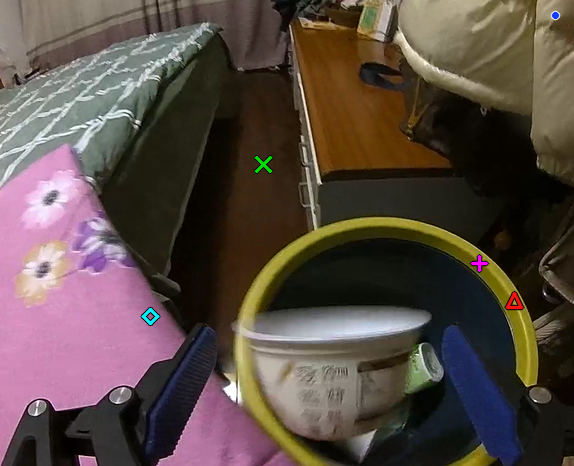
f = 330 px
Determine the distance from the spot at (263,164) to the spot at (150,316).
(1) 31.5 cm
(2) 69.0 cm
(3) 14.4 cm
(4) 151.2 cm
4
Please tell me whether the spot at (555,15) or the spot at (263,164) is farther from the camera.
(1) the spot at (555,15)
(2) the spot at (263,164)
2
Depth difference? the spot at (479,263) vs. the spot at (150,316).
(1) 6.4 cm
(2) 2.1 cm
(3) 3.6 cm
1
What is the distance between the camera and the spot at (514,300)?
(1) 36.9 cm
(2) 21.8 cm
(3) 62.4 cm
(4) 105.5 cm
2
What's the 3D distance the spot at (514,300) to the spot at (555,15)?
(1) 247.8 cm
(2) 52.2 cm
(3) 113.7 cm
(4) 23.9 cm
4
